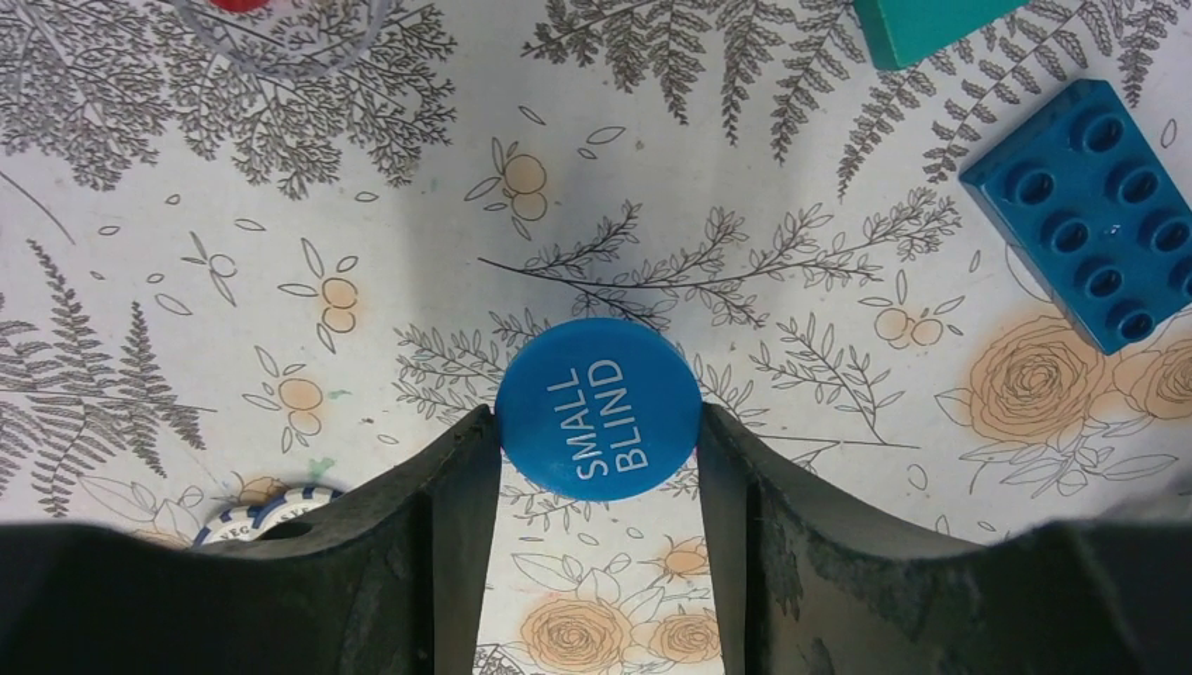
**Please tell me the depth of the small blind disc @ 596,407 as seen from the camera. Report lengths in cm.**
About 14.2cm.

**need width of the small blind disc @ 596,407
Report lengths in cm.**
About 4.8cm.

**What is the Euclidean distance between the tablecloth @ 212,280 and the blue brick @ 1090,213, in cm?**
About 22.2cm.

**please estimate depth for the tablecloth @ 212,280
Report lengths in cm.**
About 16.4cm.

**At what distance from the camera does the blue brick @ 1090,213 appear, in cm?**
About 14.1cm.

